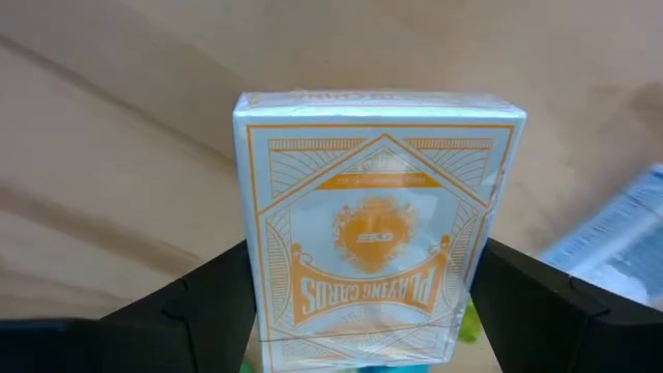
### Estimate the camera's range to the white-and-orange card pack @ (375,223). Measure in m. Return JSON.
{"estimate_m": 0.084}

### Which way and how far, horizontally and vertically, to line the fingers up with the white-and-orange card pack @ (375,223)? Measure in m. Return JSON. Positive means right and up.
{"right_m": 0.000, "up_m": 0.019}

